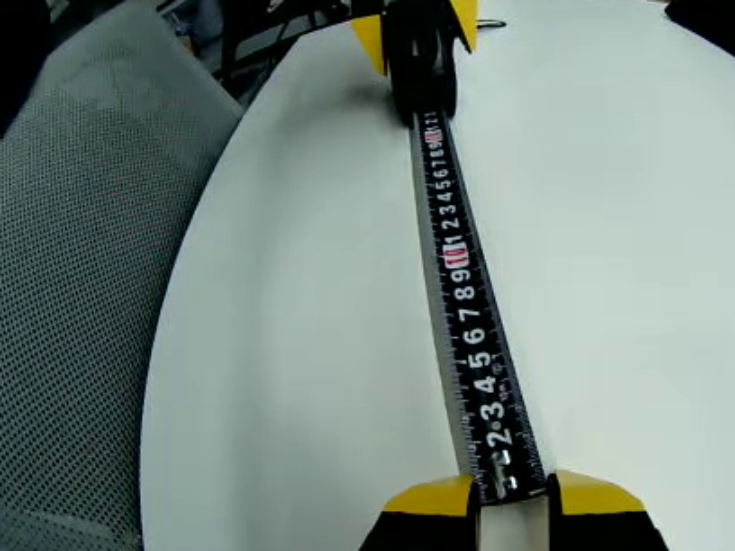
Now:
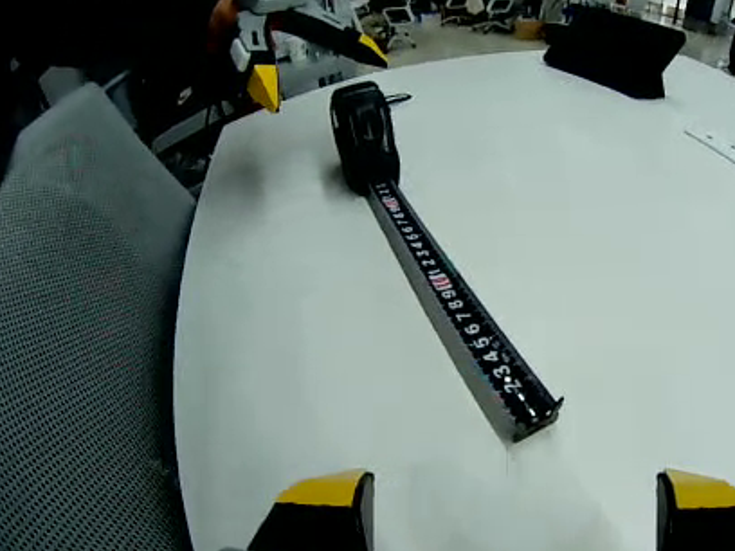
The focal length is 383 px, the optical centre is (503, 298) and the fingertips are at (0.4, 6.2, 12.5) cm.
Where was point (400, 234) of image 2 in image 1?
[427, 179]
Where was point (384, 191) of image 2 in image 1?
[431, 121]
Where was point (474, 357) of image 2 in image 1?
[457, 362]
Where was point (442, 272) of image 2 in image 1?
[463, 241]
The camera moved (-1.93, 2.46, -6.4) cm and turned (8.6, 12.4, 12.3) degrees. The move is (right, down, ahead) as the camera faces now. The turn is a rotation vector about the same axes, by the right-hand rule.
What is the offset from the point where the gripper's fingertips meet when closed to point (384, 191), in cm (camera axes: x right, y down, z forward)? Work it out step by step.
Same point in image 1: (431, 121)
Lens distortion: significant, but it mostly cancels in the depth
Without the rotation = (431, 121) rotated by (-8.6, -12.4, -12.3) degrees = (315, 204)
Disparity in x = 315 - 384 = -69 px
Pixels from centre = 315 - 503 = -188 px
Depth = (focal length * move right - pixels from centre * move ahead) / disparity = (383 * (-1.93) - (-188) * (-6.4)) / (-69) = (-739.19 - 1203.2) / (-69) = -1942.39 / (-69) = 28.2 cm
Right of the camera: about -9.3 cm
Down from the camera: about -8.3 cm
From the fingertips = (right, down, depth) - fingertips = (-9.3, -8.3, 28.2) - (0.4, 6.2, 12.5) = (-9.7, -14.5, 15.7) cm
Between the fingers? no
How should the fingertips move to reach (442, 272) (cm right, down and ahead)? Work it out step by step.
Same point in image 1: (463, 241)
Lens distortion: small
Without the rotation = (463, 241) rotated by (-8.6, -12.4, -12.3) degrees = (372, 317)
Disparity in x = 372 - 442 = -70 px
Pixels from centre = 372 - 503 = -131 px
Depth = (focal length * move right - pixels from centre * move ahead) / disparity = (383 * (-1.93) - (-131) * (-6.4)) / (-70) = (-739.19 - 838.4) / (-70) = -1577.59 / (-70) = 22.5 cm
Right of the camera = (x - centre x) * depth / focal length = (442 - 503) * 22.5 / 383 = -3.6 cm
Down from the camera = (y - centre y) * depth / focal length = (272 - 298) * 22.5 / 383 = -1.5 cm
From the fingertips = (right, down, depth) - fingertips = (-3.6, -1.5, 22.5) - (0.4, 6.2, 12.5) = (-4.0, -7.7, 10.0) cm
Between the fingers? no
